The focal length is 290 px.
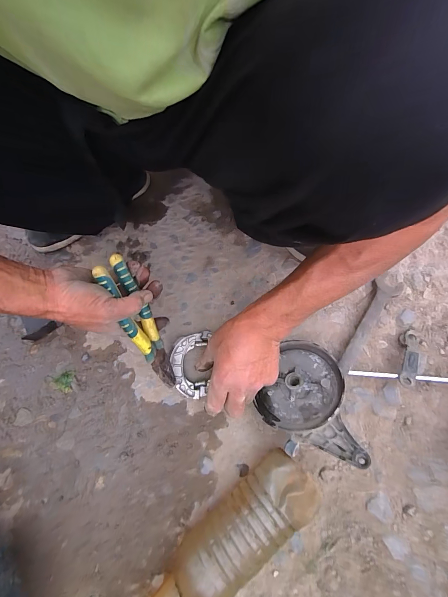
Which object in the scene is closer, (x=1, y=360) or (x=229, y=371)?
(x=229, y=371)

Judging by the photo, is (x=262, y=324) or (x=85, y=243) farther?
(x=85, y=243)

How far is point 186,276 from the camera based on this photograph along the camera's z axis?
0.50 metres

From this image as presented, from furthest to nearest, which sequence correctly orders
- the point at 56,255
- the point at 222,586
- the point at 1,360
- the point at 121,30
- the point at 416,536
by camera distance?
the point at 56,255
the point at 1,360
the point at 416,536
the point at 222,586
the point at 121,30

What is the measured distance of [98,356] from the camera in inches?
18.26

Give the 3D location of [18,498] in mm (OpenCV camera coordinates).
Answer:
(-294, 283, 402)

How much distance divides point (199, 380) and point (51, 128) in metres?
0.48

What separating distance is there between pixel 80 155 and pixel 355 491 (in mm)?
689

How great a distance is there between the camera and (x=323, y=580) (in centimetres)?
37.3

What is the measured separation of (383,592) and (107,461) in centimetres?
38.6

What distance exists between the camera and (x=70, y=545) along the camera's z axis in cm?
38.5

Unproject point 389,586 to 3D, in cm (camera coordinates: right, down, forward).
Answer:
(20.1, 35.1, 36.9)

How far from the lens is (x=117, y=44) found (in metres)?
0.16

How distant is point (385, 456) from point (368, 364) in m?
0.13

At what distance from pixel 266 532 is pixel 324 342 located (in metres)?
0.26

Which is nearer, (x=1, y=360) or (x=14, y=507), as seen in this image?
(x=14, y=507)

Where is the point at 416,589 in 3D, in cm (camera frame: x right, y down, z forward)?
(23.1, 35.2, 36.6)

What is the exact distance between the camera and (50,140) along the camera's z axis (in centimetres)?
46.0

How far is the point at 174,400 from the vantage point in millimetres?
441

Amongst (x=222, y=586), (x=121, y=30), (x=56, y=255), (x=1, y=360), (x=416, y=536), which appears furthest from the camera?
(x=56, y=255)

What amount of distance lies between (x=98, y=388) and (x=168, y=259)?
9.66 inches

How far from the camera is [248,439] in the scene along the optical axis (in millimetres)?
427

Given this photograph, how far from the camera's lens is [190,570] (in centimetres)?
32.1
